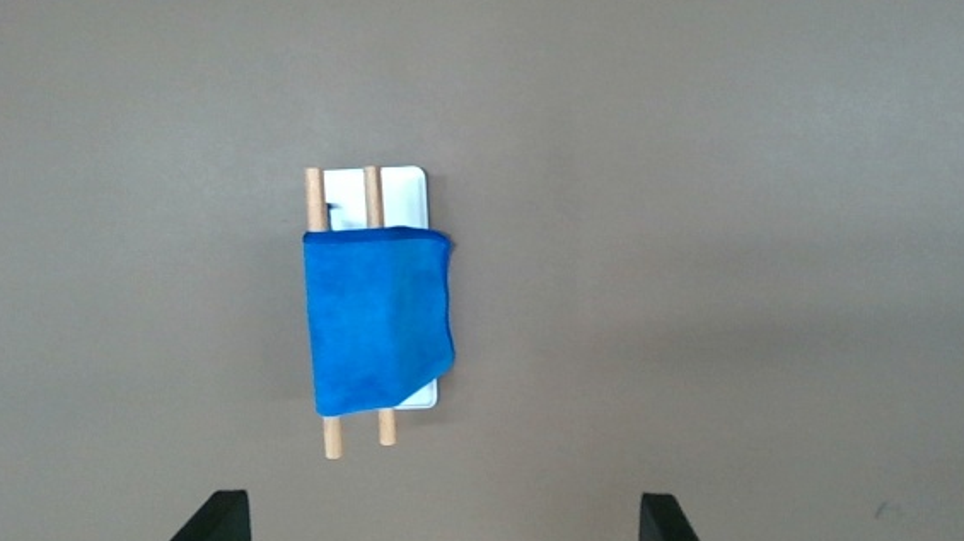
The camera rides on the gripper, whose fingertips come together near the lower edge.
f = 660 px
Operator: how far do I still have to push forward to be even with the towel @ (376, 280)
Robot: 38.2 centimetres
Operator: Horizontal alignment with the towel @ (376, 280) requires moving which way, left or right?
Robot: left
